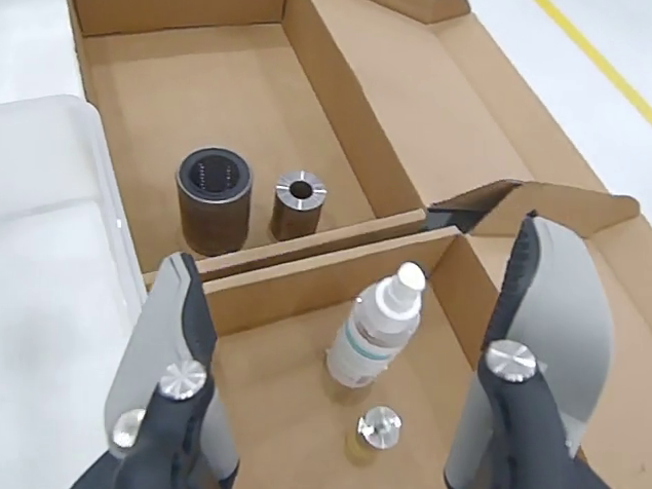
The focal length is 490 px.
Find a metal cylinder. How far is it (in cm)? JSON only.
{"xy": [213, 175], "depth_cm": 35.3}
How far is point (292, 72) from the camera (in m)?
0.505
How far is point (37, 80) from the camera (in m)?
0.433
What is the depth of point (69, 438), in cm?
30.2
